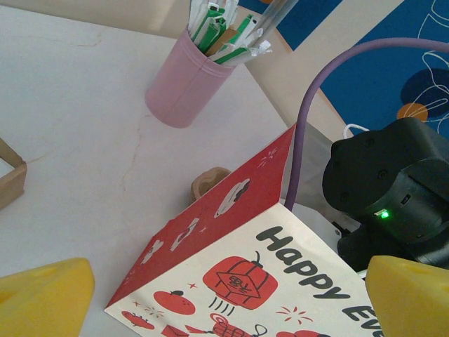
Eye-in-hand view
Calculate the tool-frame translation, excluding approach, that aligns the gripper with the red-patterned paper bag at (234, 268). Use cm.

0.5 cm to the right, 7.0 cm down

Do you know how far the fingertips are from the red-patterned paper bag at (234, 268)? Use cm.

About 9.9 cm

